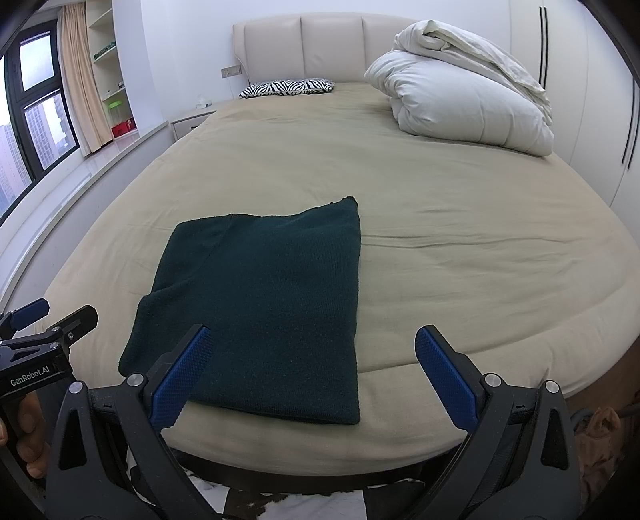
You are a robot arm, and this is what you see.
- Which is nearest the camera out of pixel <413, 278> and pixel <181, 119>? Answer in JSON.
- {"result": "pixel <413, 278>"}
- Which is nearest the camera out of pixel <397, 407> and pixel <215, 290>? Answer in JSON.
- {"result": "pixel <397, 407>"}
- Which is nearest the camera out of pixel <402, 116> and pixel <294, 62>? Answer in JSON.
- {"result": "pixel <402, 116>"}
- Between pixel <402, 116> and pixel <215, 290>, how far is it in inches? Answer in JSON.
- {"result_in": 27.1}
